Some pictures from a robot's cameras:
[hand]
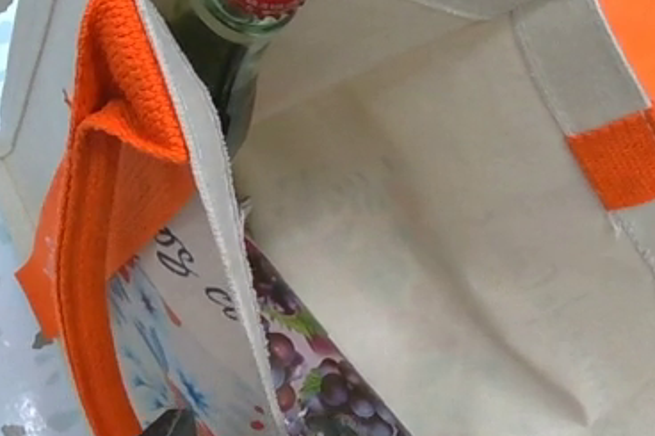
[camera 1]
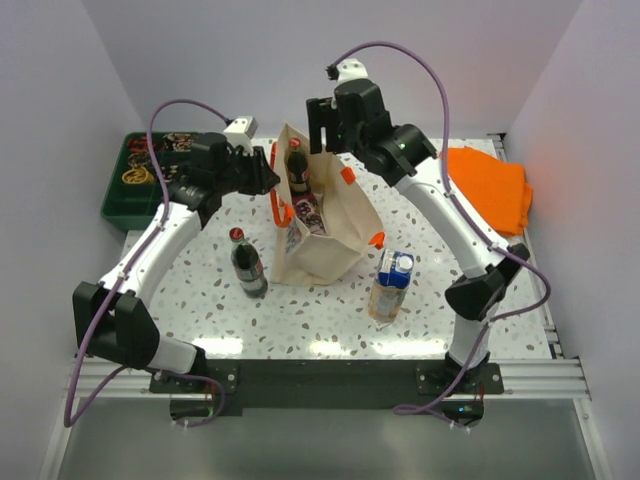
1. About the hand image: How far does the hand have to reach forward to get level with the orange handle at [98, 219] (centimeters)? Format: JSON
{"answer_cm": 4}
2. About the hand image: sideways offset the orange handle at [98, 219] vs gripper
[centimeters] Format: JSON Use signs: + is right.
{"right_cm": -4}
